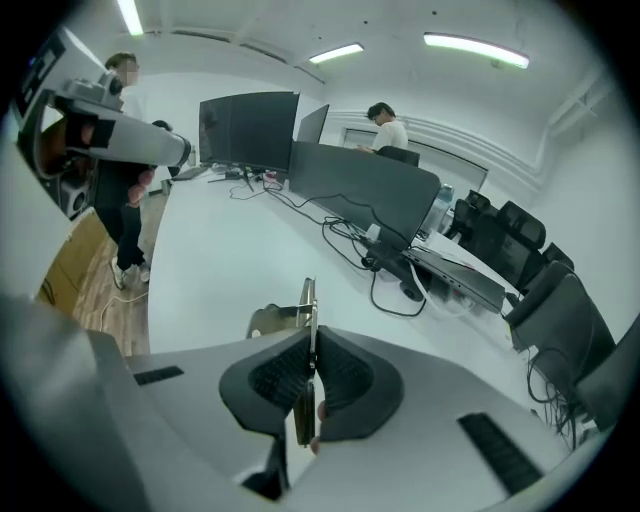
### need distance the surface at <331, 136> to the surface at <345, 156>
In the real scene, the surface at <331, 136> and the surface at <345, 156> are separated by 173.4in, point to point.

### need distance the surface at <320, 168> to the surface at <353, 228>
In the real scene, the surface at <320, 168> and the surface at <353, 228> are separated by 11.2in, point to point.

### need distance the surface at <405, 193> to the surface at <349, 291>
In the real scene, the surface at <405, 193> and the surface at <349, 291> are separated by 12.0in, point to point.

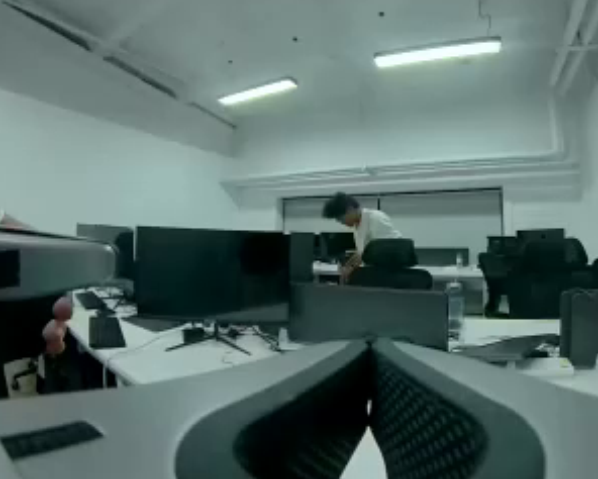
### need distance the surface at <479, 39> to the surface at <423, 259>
In the real scene, the surface at <479, 39> and the surface at <423, 259> are separated by 106.8in, point to point.

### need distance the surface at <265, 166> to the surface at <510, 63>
In the real scene, the surface at <265, 166> and the surface at <510, 63> are separated by 159.0in, point to point.

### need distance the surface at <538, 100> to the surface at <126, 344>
In the real scene, the surface at <538, 100> and the surface at <126, 344> are separated by 169.6in, point to point.

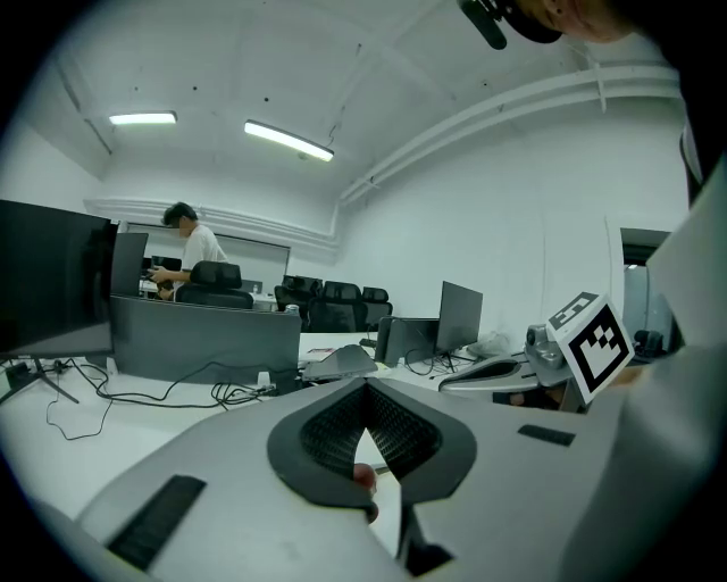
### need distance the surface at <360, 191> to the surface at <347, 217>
In the real scene, the surface at <360, 191> and the surface at <347, 217> are separated by 36.6in, point to point.

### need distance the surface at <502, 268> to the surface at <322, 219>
In the real scene, the surface at <502, 268> and the surface at <322, 219> are separated by 123.7in, point to point.

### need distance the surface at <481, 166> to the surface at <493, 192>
In the real scene, the surface at <481, 166> and the surface at <493, 192> are separated by 14.8in, point to point.

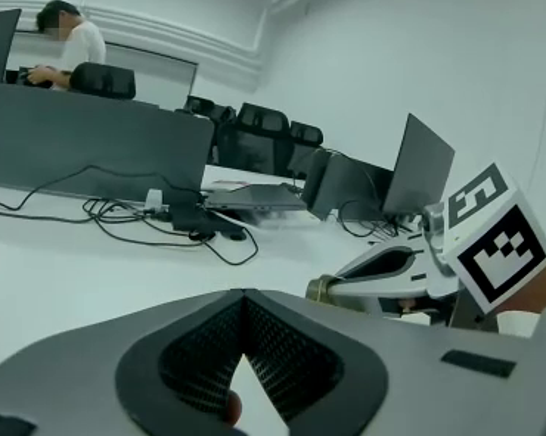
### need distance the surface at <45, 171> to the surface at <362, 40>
In the real scene, the surface at <45, 171> and the surface at <362, 40> are separated by 98.3in, point to point.

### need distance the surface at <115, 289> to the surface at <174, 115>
In the real scene, the surface at <115, 289> and the surface at <174, 115> are separated by 15.0in, point to point.

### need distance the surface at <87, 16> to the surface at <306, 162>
In the real scene, the surface at <87, 16> and the surface at <306, 162> are separated by 132.5in, point to point.

